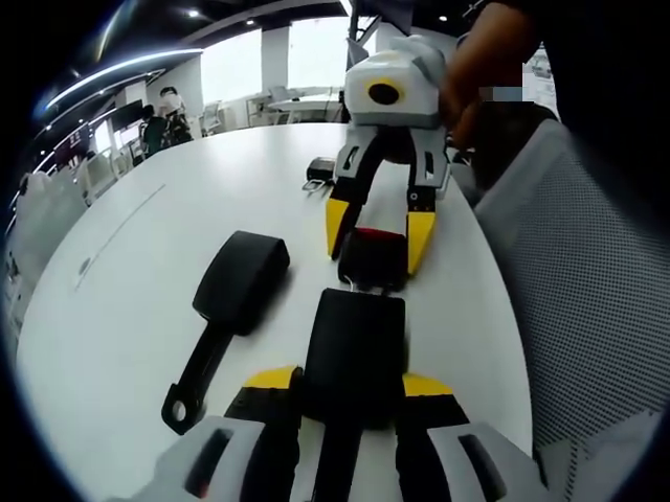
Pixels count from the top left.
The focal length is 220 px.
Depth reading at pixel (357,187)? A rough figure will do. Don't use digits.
Seven inches.

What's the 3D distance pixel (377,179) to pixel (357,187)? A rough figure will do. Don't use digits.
Five inches.

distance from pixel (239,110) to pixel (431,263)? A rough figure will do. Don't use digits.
Two hundred five inches.

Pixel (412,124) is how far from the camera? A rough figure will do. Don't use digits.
Six inches.

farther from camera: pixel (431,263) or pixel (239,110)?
Pixel (239,110).

